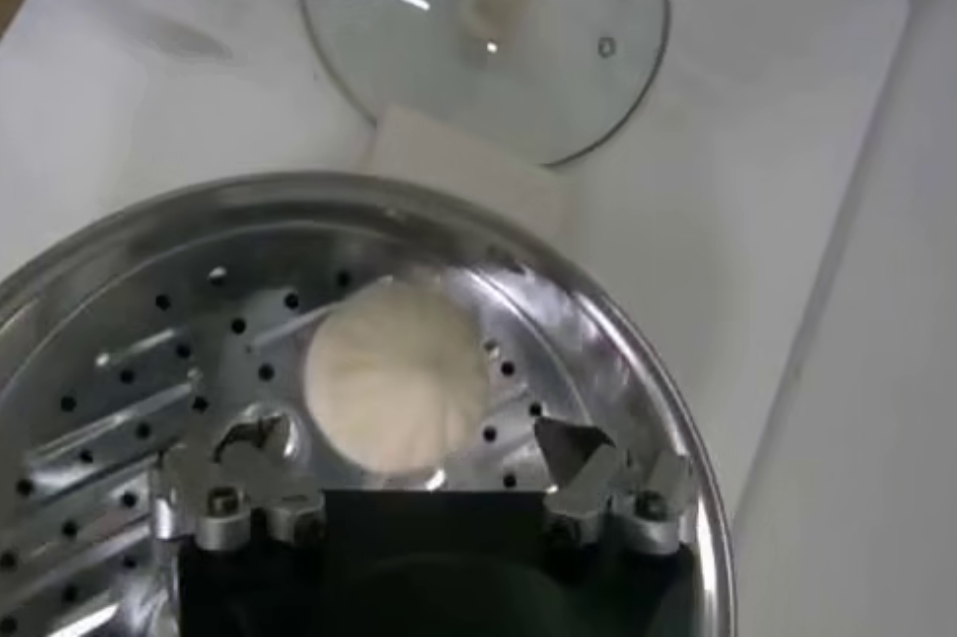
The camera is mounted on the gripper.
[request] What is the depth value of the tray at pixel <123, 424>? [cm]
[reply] 26.4 cm
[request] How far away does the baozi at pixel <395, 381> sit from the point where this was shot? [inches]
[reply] 9.6 in
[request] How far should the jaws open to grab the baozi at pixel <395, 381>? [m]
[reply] 0.074 m
